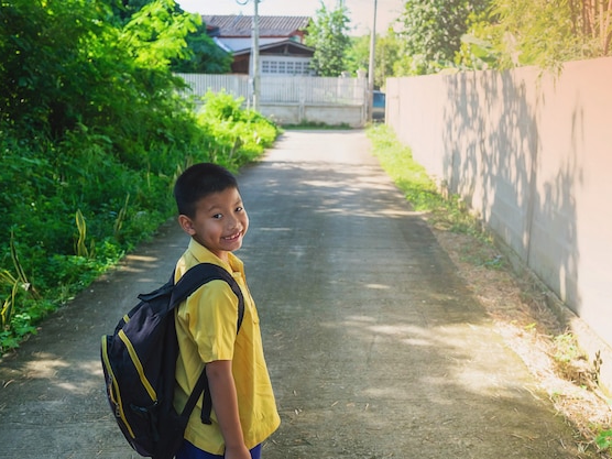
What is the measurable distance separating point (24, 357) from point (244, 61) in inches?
1601

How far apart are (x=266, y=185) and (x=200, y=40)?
24.9 metres

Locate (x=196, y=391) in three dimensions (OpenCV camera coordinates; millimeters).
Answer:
(-324, 478, 2196)

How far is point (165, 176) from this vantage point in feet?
38.2

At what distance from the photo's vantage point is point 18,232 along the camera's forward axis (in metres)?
7.15

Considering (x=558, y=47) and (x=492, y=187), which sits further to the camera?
(x=492, y=187)

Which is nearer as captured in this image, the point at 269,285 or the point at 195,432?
the point at 195,432

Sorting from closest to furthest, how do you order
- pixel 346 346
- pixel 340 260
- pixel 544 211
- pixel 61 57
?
pixel 346 346, pixel 544 211, pixel 340 260, pixel 61 57

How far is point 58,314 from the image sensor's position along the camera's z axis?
6.00 m

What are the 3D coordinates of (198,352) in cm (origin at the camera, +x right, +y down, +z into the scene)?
(-32, 36, 219)

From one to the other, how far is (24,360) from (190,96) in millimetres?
12197

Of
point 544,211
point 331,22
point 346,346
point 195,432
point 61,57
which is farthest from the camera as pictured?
point 331,22

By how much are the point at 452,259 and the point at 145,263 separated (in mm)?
3229

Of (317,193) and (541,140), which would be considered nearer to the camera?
(541,140)

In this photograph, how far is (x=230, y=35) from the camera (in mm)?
49455

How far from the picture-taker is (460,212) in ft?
34.7

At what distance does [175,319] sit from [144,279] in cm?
498

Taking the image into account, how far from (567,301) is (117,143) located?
8.40 m

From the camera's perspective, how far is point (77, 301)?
6.35m

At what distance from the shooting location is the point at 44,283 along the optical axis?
6.61 meters

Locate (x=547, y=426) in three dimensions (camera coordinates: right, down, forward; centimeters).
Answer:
(131, 107, 400)

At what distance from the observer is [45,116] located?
35.3 feet

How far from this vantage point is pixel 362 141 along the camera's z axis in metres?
24.4
